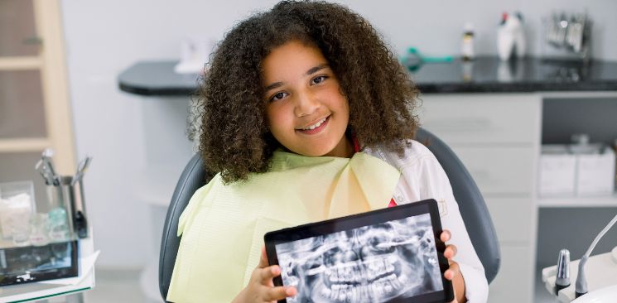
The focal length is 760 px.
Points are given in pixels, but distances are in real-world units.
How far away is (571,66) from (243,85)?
5.98ft

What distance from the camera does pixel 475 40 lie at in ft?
9.91

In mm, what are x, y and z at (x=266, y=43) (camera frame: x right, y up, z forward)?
(-75, 193, 1361)

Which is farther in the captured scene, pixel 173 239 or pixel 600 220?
pixel 600 220

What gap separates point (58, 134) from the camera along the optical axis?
10.3 feet

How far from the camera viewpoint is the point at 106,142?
124 inches

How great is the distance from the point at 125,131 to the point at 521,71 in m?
1.58

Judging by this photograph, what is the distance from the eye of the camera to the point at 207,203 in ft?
4.67

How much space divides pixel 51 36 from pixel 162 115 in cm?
57

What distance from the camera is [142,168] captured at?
10.4ft

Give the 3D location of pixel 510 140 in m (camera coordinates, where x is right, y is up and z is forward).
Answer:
(0.69, 0.04, 2.60)

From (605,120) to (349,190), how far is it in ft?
6.08

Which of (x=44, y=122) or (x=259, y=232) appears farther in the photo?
(x=44, y=122)

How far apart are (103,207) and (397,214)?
7.43 feet

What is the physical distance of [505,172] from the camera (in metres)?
2.63

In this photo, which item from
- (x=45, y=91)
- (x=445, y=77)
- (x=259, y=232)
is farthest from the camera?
(x=45, y=91)

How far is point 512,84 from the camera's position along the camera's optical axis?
2.52 metres

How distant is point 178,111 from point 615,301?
2.01 metres

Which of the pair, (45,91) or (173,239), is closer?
(173,239)

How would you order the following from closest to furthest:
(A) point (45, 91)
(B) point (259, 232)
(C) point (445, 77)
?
(B) point (259, 232) < (C) point (445, 77) < (A) point (45, 91)

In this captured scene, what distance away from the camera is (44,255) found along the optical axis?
1738 millimetres

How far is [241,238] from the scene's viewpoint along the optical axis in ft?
4.45

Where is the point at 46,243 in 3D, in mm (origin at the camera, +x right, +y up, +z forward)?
(-619, -219, 1806)
